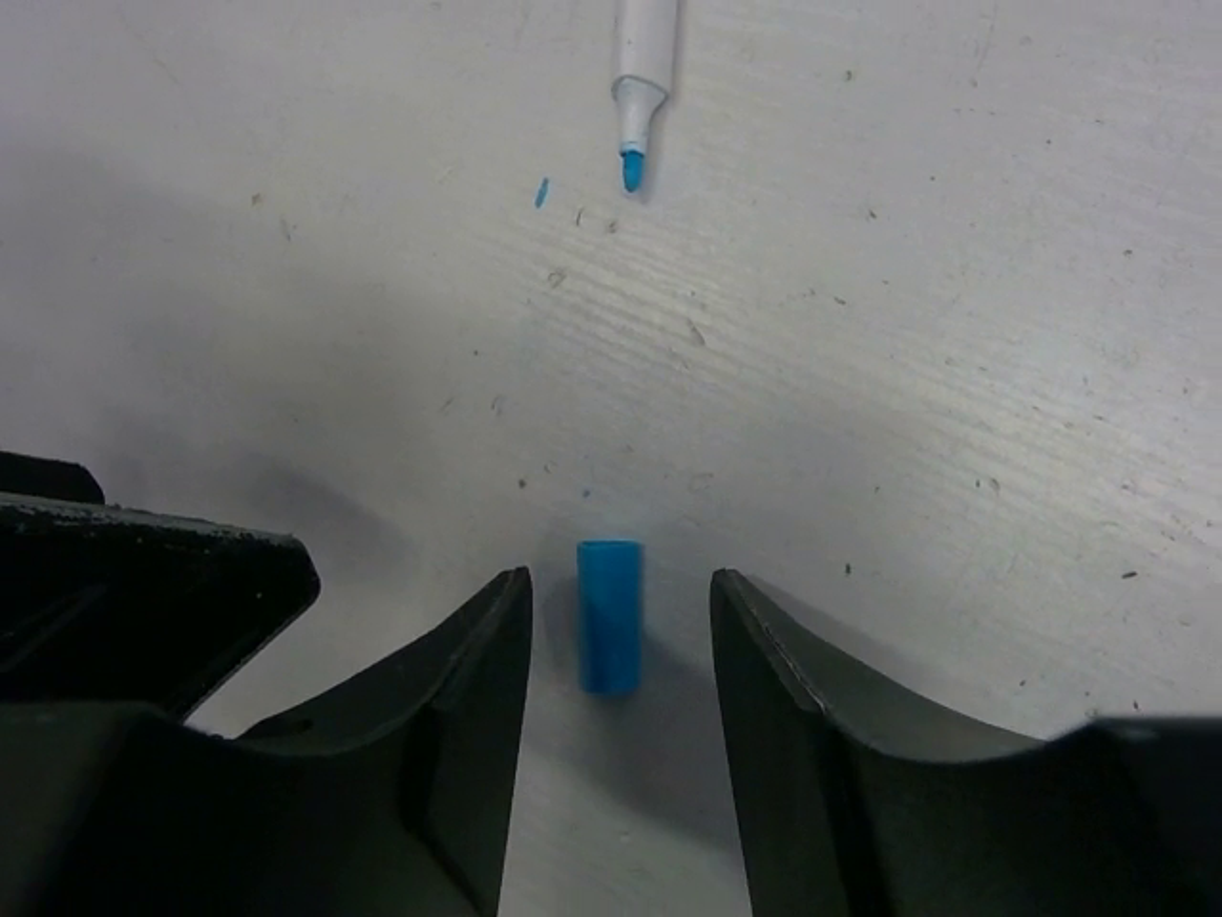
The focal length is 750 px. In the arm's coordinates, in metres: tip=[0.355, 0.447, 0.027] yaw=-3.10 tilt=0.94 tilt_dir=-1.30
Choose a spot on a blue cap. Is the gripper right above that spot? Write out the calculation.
Blue cap: pixel (608, 564)
Going straight down, the gripper lands at: (625, 559)
Offset right in the image ≈ -0.003 m
Offset up in the image ≈ -0.001 m
Image right, in the arm's axes = (cos(yaw), sin(yaw)) = (cos(-3.10), sin(-3.10)) = (-0.999, -0.042)
Image up, in the arm's axes = (-sin(yaw), cos(yaw)) = (0.042, -0.999)
Move = offset right × image right + offset up × image up = -0.003 × (-0.999, -0.042) + (-0.001) × (0.042, -0.999) = (0.003, 0.001) m
New position = tip + move = (0.355, 0.447) + (0.003, 0.001) = (0.358, 0.448) m
Length of the move = √(0.003² + 0.001²) = 0.003 m
Lined up (within 0.02 m)? 0.003 < 0.02, so yes
